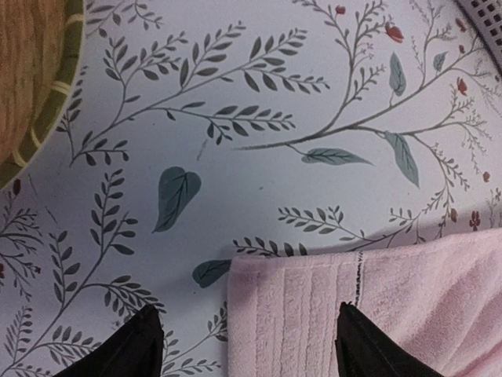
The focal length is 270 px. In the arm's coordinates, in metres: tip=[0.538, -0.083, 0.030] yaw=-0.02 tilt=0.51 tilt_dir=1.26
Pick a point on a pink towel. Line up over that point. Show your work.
Pink towel: at (433, 294)
Going straight down, the gripper lands at: (240, 294)
Gap right in the picture: about 0.131 m
Gap up in the picture: about -0.021 m
Picture right, in the arm's axes = (cos(yaw), sin(yaw)) = (cos(-0.02), sin(-0.02)) = (1.000, -0.020)
Picture up, in the arm's axes = (-sin(yaw), cos(yaw)) = (0.020, 1.000)
Move = gap right * picture right + gap up * picture up = 0.131 * (1.000, -0.020) + (-0.021) * (0.020, 1.000) = (0.131, -0.024) m
Goal = tip + move = (0.538, -0.083) + (0.131, -0.024) = (0.669, -0.107) m
Length of the move = sqrt(0.131^2 + (-0.024)^2) = 0.133 m
Lined up before moving (within 0.02 m)? 0.133 >= 0.02, so no
